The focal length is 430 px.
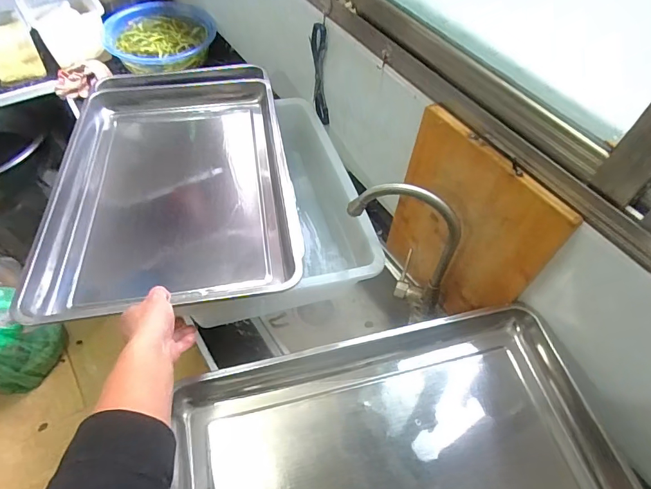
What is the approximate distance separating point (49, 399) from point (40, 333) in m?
0.249

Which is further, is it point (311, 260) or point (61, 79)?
point (61, 79)

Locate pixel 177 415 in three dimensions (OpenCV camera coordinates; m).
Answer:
(-0.204, 0.236, 0.588)

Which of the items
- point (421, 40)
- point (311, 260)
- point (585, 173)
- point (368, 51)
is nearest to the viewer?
point (585, 173)

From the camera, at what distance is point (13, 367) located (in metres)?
1.286

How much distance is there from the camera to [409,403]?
0.641 meters

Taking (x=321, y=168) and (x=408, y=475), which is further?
(x=321, y=168)

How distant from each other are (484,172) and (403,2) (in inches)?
10.73

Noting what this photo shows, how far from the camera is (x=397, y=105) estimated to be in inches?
28.02

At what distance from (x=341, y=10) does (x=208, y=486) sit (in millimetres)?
753

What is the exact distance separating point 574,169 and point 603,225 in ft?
0.253

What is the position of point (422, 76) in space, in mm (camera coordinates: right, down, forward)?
(148, -256, 650)

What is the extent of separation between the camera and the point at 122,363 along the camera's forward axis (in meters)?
0.430

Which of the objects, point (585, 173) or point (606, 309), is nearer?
point (585, 173)

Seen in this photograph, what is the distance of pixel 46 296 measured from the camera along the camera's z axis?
0.592 m

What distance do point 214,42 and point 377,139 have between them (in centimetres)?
61.6

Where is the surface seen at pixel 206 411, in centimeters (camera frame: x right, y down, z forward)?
(-17.0, 23.8, 60.8)

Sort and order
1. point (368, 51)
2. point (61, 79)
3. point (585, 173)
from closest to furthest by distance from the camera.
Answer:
point (585, 173)
point (368, 51)
point (61, 79)

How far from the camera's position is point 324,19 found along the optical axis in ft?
2.475

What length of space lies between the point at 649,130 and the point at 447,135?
0.812 feet

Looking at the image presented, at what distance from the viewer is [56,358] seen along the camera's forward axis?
4.635 ft

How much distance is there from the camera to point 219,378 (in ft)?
2.055

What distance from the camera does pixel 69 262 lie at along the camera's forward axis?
0.641 metres
